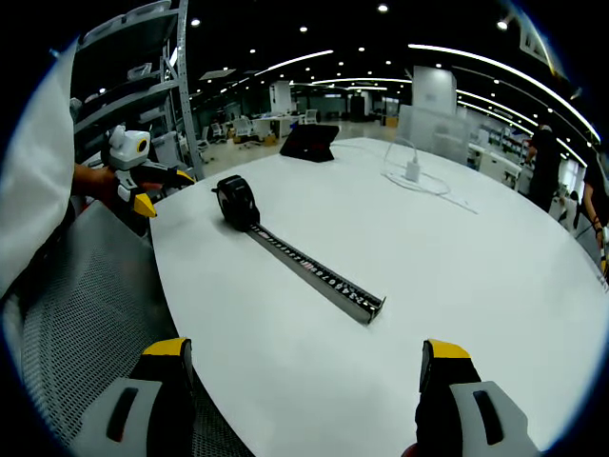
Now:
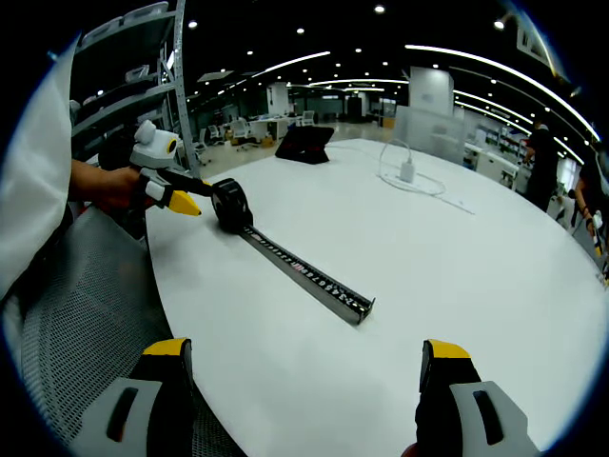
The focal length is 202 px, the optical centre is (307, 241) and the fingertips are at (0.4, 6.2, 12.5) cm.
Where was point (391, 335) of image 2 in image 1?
[400, 334]
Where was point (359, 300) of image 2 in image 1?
[369, 299]
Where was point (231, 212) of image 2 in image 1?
[238, 210]
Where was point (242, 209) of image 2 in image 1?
[249, 207]
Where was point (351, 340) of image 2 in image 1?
[358, 339]
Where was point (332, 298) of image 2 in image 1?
[342, 297]
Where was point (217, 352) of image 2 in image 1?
[223, 351]
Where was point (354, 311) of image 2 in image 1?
[365, 310]
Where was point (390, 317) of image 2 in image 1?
[400, 316]
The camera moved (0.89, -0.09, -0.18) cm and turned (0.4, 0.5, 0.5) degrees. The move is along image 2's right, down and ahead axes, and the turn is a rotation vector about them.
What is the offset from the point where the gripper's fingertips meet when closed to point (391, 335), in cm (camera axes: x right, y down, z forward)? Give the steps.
Same point in image 1: (400, 334)
Lens distortion: too large to triangulate
Depth by eye ~ 17.3 cm
Right of the camera ~ 8.4 cm
Down from the camera ~ 9.3 cm
From the fingertips = (right, down, depth) - fingertips = (8.4, 9.3, 17.3) - (0.4, 6.2, 12.5) = (8.0, 3.1, 4.8) cm
Would the fingertips close on that exact spot? no
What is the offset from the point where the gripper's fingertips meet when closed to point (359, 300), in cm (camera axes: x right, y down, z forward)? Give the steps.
Same point in image 1: (369, 299)
Lens distortion: small
Without the rotation = (369, 299) rotated by (-0.4, -0.5, -0.5) degrees = (368, 300)
Parallax in x = 368 - 359 = 9 px, too small to triangulate
Depth by eye ~ 19.6 cm
Right of the camera ~ 5.3 cm
Down from the camera ~ 6.0 cm
From the fingertips = (right, down, depth) - fingertips = (5.3, 6.0, 19.6) - (0.4, 6.2, 12.5) = (4.9, -0.2, 7.1) cm
Would the fingertips close on that exact spot? no
